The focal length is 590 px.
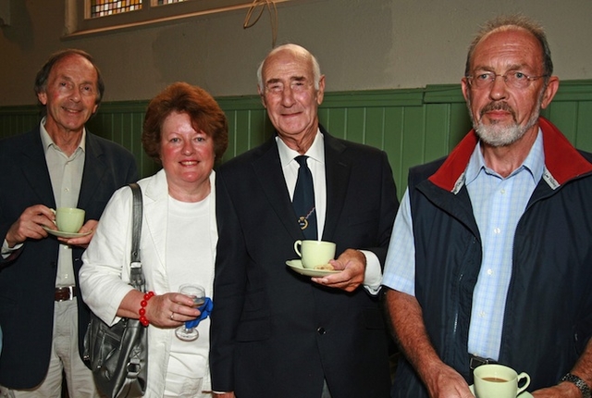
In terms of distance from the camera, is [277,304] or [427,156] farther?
[427,156]

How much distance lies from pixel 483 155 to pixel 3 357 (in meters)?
2.27

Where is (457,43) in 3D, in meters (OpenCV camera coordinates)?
(0.94, -0.90, 3.41)

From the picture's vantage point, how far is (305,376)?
2086mm

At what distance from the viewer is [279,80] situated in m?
2.24

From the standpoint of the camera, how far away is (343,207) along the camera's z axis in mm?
2166

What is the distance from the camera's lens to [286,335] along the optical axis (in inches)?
82.7

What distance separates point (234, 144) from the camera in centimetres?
454

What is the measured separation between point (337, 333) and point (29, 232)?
137cm

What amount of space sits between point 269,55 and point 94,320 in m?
1.22

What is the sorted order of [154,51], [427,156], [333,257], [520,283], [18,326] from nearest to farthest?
[520,283] < [333,257] < [18,326] < [427,156] < [154,51]

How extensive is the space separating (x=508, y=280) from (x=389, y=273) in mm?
397

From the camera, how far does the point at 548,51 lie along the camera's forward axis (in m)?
1.82

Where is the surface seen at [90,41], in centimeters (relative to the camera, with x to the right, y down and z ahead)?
(-195, -150, 556)

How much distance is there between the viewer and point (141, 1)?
5.25m

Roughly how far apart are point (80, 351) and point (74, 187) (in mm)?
760

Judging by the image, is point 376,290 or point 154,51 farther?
point 154,51

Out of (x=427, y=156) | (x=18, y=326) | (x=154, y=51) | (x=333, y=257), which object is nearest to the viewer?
(x=333, y=257)

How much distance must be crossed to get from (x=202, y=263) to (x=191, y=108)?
0.59m

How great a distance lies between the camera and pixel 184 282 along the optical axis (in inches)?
86.1

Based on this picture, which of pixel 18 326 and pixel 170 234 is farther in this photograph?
pixel 18 326

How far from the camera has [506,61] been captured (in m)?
1.78

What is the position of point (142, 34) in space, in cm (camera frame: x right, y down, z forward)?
(-134, -144, 514)
